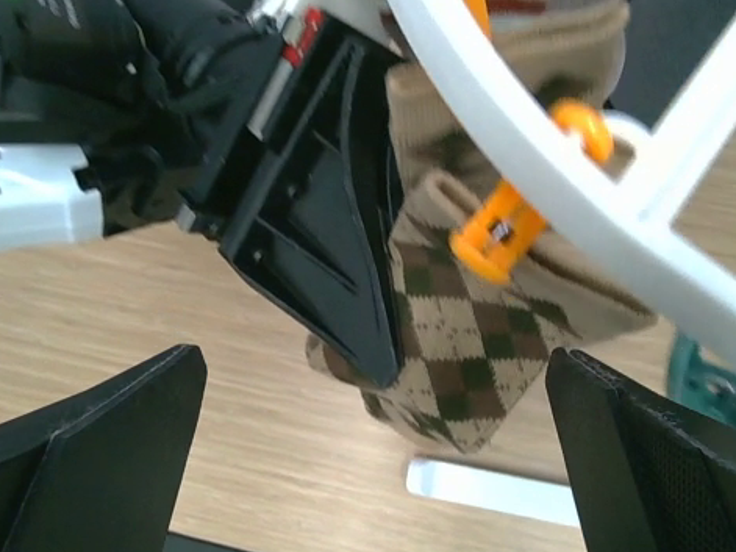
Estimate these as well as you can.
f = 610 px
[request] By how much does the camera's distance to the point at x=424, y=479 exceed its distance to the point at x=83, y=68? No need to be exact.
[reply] Just about 253 mm.
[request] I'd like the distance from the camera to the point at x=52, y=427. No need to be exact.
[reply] About 91 mm.
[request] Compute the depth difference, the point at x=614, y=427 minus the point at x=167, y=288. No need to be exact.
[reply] Approximately -455 mm.
